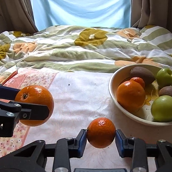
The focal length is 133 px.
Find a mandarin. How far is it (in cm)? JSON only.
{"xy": [101, 132], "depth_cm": 13.1}
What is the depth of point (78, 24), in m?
1.348
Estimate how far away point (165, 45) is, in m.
0.881
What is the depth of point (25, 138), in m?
0.244
